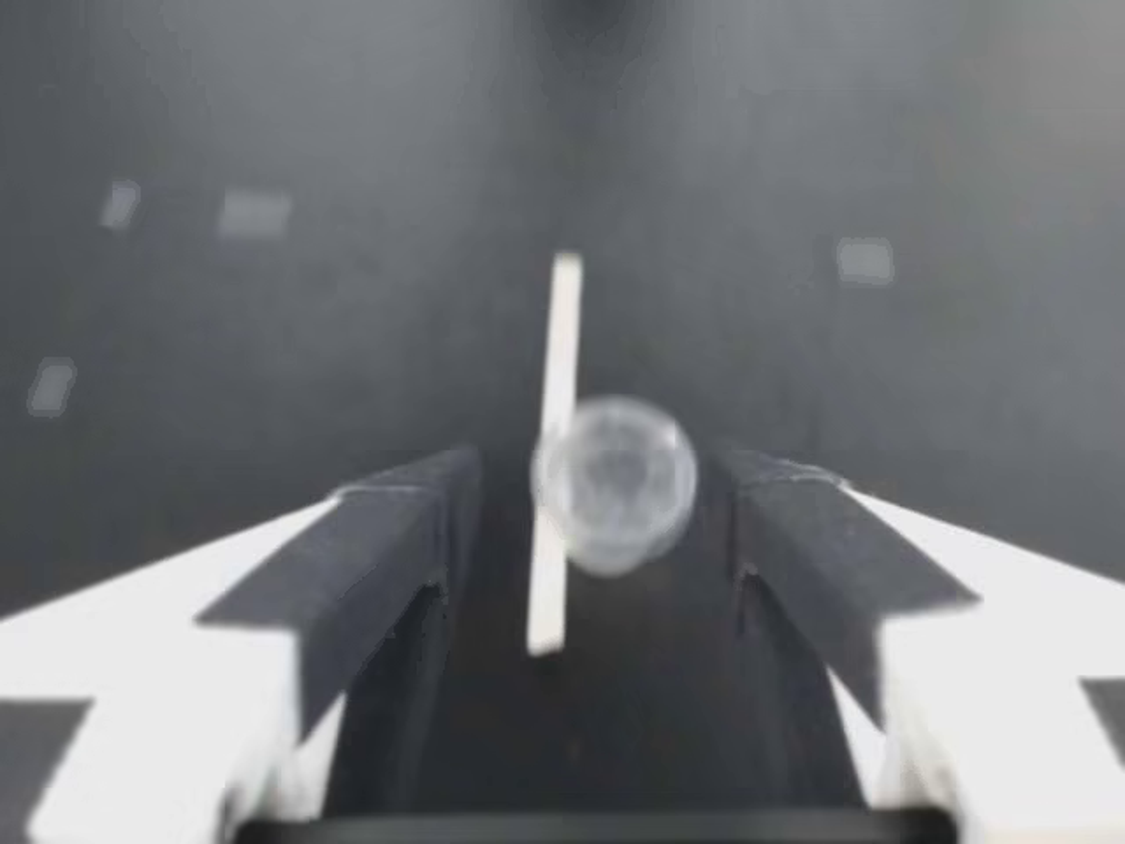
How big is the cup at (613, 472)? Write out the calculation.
True span ≈ 4.8 cm
Endpoints: (576, 406), (661, 555)
Apparent span = √((661 − 576)² + (555 − 406)²) = 172 px
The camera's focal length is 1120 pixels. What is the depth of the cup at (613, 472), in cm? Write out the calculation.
Depth = focal length × true span ÷ apparent span = 1120 × 4.8 ÷ 172 = 31.3 cm
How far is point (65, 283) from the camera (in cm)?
36.0
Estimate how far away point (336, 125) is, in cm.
40.8
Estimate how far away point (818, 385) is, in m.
0.356
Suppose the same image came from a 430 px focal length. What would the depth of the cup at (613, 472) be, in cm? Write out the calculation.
Depth = focal length × true span ÷ apparent span = 430 × 4.8 ÷ 172 = 12.0 cm
